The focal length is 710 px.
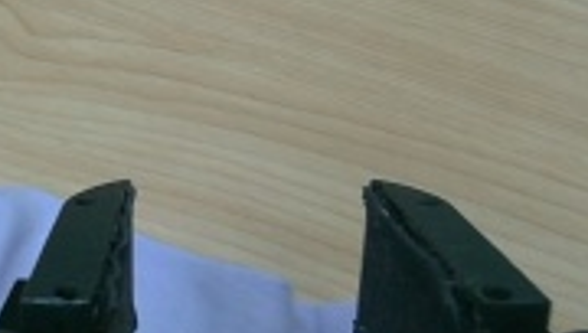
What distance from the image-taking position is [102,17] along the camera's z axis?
25.5 centimetres

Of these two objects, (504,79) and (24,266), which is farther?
(504,79)

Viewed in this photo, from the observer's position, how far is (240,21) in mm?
256

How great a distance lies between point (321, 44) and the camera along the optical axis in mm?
250

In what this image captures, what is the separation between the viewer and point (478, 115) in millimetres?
232

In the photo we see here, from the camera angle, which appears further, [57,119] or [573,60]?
[573,60]

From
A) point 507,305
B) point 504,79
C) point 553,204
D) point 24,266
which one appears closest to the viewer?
point 507,305

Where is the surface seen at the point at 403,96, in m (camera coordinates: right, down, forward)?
(0.034, -0.022, 0.236)

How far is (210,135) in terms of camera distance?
0.222 m

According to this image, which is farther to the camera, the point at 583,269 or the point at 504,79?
the point at 504,79

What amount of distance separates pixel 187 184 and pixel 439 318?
0.458 ft

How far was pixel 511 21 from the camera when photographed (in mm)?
261

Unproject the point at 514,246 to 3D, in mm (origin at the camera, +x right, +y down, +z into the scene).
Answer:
(58, 22, 201)

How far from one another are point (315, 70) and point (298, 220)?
61mm

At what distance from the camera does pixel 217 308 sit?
18.3 cm

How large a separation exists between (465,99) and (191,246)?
0.332 ft

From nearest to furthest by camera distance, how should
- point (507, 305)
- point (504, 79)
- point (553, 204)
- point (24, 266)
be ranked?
1. point (507, 305)
2. point (24, 266)
3. point (553, 204)
4. point (504, 79)

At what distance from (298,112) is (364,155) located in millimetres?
26

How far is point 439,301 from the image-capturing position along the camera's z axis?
7.8 cm

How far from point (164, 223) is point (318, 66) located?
0.260ft

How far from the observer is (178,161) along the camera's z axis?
0.704 feet

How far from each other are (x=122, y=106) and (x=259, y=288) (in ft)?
0.266

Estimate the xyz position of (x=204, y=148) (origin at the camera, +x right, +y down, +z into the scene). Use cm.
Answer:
(-2.8, -0.5, 21.8)
